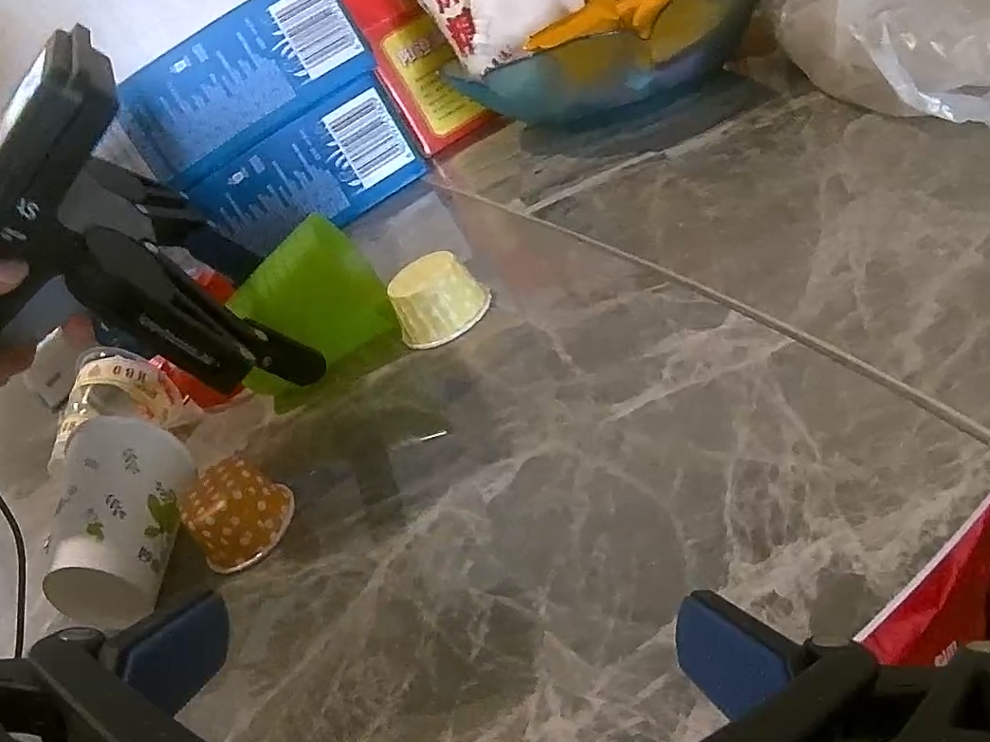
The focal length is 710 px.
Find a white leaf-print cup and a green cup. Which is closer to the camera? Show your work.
White leaf-print cup: pixel (115, 521), depth ~ 27.5 cm
Green cup: pixel (315, 290), depth ~ 33.6 cm
Comparison: 27.5 < 33.6
Closer to the camera: white leaf-print cup
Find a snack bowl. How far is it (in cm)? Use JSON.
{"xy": [613, 51], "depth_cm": 36.1}
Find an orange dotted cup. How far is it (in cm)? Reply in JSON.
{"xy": [238, 521], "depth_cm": 27.8}
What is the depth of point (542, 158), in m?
0.459
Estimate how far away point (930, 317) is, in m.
0.195
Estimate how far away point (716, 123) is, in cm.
37.6
